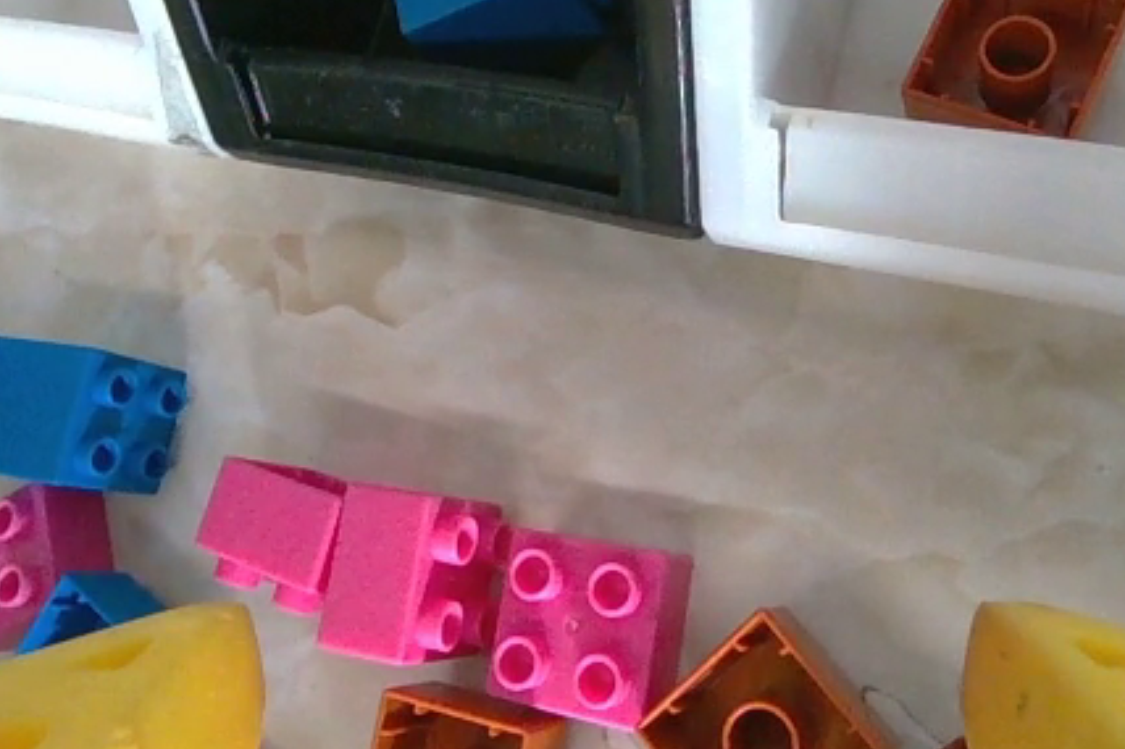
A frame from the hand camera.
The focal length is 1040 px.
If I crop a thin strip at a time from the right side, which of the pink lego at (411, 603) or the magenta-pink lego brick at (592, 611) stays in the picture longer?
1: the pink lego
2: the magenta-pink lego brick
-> 1: the pink lego
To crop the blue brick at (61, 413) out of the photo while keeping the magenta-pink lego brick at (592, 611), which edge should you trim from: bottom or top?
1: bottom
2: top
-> 2: top
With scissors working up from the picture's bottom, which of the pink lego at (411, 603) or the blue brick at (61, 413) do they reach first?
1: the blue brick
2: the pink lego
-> 2: the pink lego
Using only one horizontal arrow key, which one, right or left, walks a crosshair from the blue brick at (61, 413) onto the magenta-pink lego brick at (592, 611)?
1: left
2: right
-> 2: right
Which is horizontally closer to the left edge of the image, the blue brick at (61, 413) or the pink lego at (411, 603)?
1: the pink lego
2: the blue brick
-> 2: the blue brick
